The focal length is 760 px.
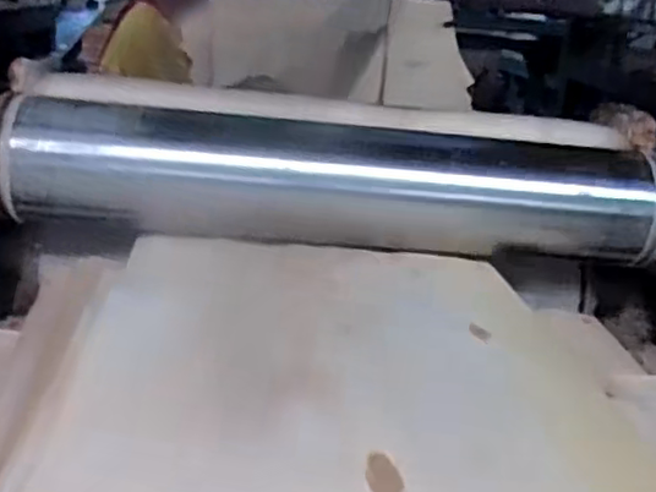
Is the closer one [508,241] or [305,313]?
[305,313]

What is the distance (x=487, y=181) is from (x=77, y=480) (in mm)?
888

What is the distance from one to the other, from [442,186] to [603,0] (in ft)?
1.29

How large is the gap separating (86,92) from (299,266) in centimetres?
52.2

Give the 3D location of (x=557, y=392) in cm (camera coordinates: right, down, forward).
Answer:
(30.2, 19.2, 99.9)

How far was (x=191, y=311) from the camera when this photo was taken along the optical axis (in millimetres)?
998

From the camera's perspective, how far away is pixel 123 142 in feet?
4.21

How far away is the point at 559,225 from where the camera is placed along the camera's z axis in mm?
1345

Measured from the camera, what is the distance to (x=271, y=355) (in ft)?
2.97

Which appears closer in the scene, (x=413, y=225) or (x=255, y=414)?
(x=255, y=414)

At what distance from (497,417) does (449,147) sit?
0.60 metres

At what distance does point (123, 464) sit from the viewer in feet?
2.37

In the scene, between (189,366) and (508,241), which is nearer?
(189,366)

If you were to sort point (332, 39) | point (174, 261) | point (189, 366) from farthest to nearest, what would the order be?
point (332, 39) > point (174, 261) > point (189, 366)

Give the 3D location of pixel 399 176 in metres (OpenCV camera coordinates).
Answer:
(0.128, -0.123, 1.352)

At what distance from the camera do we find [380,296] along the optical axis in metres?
1.08

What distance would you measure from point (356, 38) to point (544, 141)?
0.96 m

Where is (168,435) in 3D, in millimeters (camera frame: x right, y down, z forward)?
(-163, 193, 771)

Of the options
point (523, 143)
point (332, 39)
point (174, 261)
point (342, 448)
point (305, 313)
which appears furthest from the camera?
point (332, 39)

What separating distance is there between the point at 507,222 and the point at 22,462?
91.1 cm

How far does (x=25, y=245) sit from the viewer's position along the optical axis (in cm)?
148.7

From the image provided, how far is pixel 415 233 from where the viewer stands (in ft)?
4.49

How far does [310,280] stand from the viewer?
3.570 ft
